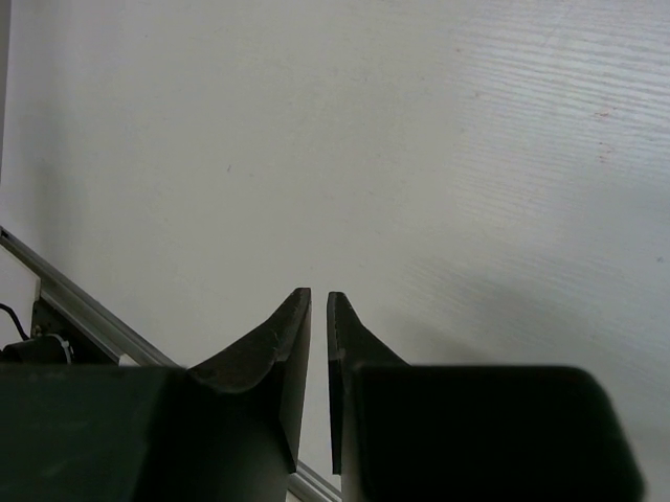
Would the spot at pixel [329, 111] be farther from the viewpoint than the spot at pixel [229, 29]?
No.
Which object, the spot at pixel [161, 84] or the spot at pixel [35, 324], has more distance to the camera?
The spot at pixel [35, 324].
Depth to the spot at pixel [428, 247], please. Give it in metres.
About 0.259 m.
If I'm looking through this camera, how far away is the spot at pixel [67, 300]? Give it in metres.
About 0.517 m.
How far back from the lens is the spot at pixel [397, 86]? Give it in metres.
About 0.262 m.
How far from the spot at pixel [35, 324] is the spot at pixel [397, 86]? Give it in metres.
About 0.579 m.
